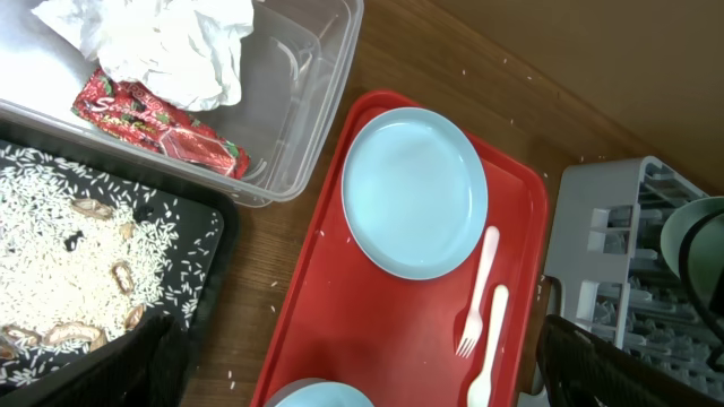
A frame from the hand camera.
Query: Along the approach axis only, how far from the fingertips to the plate seen at 413,174 in millimeters? Leave out the unit.
Result: 312
Query: what's the side-to-side gap from the fingers to the plate seen at 413,174
Report lengths in millimeters. Leave out the unit. Positive means right.
Result: 56
